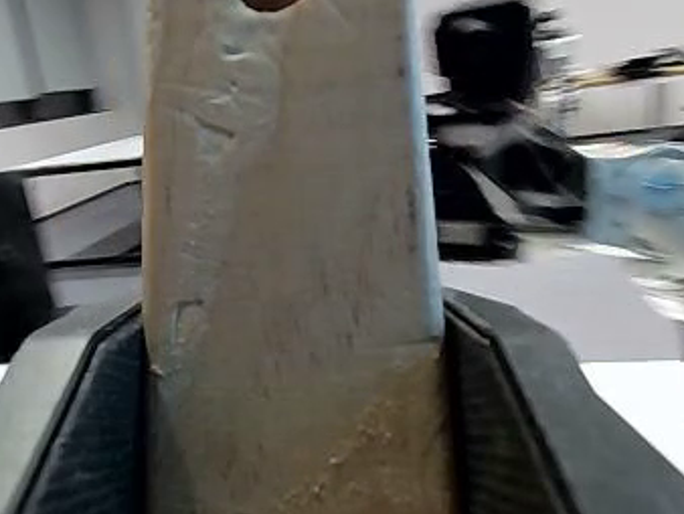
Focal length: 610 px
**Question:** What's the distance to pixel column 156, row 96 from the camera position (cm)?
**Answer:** 8.1 cm.

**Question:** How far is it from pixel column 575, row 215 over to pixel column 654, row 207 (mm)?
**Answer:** 41 mm.

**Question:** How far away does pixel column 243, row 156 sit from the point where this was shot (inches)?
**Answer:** 3.2 in.

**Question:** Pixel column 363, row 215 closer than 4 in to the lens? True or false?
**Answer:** True.

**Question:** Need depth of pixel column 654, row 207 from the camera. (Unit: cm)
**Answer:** 33.8 cm.

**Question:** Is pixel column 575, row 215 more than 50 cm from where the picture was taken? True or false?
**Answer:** False.

